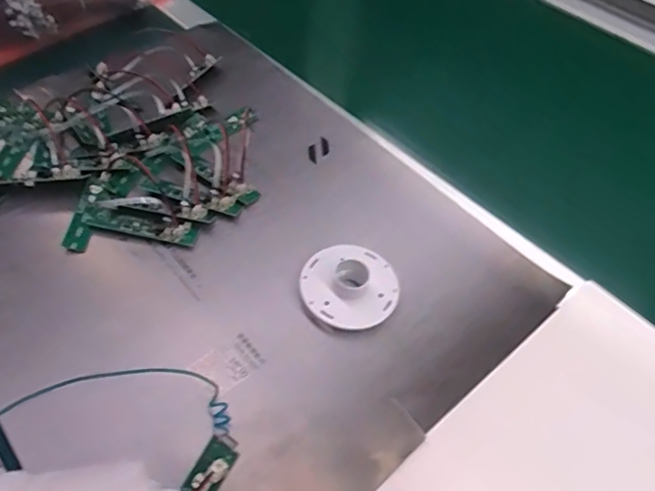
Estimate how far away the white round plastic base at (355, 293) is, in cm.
38.8
